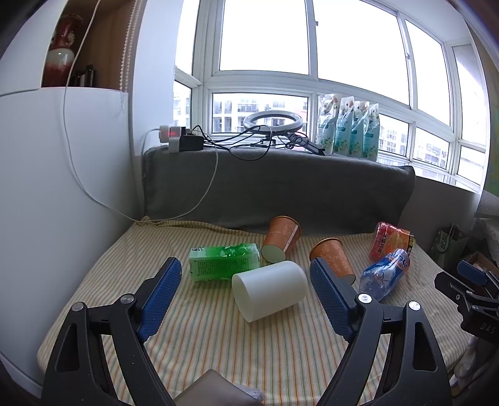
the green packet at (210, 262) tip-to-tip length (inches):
4.5
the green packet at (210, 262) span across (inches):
2.2
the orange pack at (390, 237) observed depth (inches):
12.6
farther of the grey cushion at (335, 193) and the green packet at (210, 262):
grey cushion
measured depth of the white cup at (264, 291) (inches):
9.0
